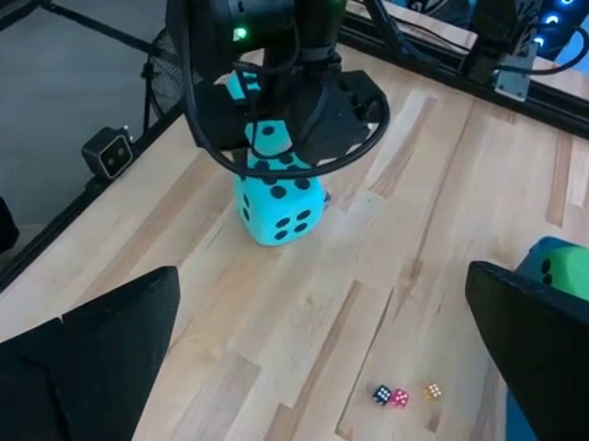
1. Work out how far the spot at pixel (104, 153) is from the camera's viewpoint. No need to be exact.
around 463 mm
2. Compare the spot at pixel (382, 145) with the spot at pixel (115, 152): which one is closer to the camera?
the spot at pixel (115, 152)
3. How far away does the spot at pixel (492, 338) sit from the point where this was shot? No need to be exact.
around 96 mm
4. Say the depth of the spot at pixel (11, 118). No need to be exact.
around 1659 mm
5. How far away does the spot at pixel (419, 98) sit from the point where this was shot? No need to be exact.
around 648 mm
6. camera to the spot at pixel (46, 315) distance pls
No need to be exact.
around 404 mm
